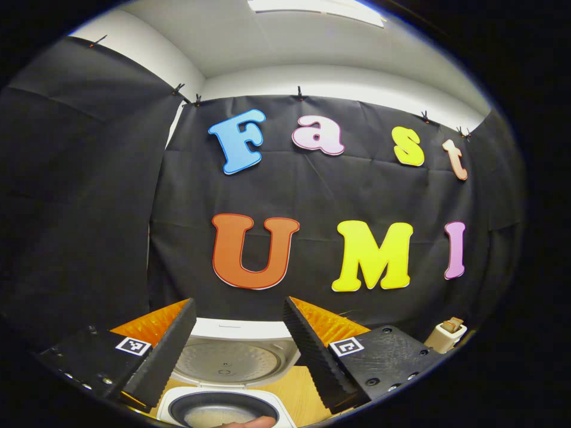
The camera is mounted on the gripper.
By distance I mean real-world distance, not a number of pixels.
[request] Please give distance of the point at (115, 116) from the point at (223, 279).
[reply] 0.811 metres
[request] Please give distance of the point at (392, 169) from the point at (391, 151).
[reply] 0.104 metres
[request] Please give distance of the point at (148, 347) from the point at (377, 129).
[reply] 1.015 metres
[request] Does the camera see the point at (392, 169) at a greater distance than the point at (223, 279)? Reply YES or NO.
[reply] YES
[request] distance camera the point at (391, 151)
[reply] 0.718 metres
